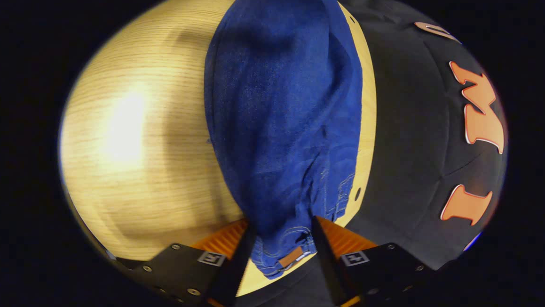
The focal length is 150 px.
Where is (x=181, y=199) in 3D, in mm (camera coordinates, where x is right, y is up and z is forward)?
(-73, -42, 99)

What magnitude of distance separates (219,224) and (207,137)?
0.093m

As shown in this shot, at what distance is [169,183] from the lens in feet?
0.303

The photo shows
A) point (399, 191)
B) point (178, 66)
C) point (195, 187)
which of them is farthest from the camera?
point (399, 191)

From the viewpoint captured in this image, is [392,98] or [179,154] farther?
[392,98]

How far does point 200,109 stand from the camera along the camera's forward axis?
99mm

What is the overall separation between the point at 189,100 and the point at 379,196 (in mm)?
686

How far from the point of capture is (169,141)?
88mm

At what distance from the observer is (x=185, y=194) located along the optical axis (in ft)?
0.332

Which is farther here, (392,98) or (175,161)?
(392,98)

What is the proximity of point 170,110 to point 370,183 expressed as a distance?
672 millimetres

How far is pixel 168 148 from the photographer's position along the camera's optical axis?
0.089 meters

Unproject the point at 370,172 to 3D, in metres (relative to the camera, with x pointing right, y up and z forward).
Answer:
(0.402, -0.087, 0.520)

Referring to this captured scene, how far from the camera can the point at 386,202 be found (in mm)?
462

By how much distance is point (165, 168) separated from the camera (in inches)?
3.51

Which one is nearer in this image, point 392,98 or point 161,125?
point 161,125

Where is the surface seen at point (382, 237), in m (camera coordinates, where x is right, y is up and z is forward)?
(0.470, -0.417, 0.421)

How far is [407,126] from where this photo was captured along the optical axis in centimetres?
39.5

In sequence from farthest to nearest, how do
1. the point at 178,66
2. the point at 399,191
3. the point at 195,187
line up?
the point at 399,191, the point at 195,187, the point at 178,66

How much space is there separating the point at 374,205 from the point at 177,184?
68.3 centimetres

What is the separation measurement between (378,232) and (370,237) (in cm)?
4.2

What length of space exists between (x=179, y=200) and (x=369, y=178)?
641 mm

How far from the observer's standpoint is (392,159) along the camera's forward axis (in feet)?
1.487
